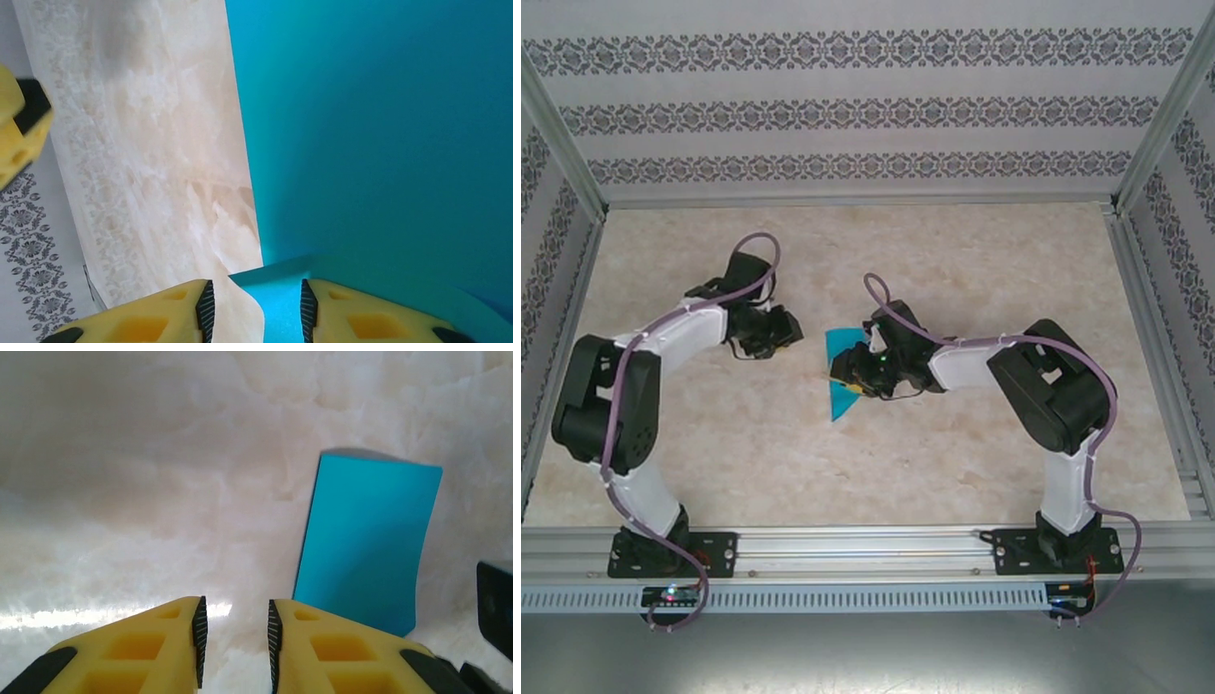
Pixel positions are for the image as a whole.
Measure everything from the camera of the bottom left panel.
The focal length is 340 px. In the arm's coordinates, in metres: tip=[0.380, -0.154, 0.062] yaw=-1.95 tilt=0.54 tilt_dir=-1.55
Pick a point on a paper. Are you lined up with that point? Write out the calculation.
Paper: at (365, 540)
Spot straight below the gripper: (180, 550)
Offset right in the picture ≈ 0.105 m
Offset up in the picture ≈ -0.015 m (measured in the arm's xy plane; from this camera angle, the point appears above the landing spot)
Picture right, in the arm's axes = (cos(yaw), sin(yaw)) = (cos(-1.95), sin(-1.95)) = (-0.370, -0.929)
Picture up, in the arm's axes = (-sin(yaw), cos(yaw)) = (0.929, -0.370)
Move = offset right × picture right + offset up × picture up = 0.105 × (-0.370, -0.929) + (-0.015) × (0.929, -0.370) = (-0.053, -0.092) m
Goal = tip + move = (0.380, -0.154) + (-0.053, -0.092) = (0.327, -0.246) m
Length of the move = √((-0.053)² + (-0.092)²) = 0.106 m
Lined up (within 0.02 m)? 0.106 ≥ 0.02, so no
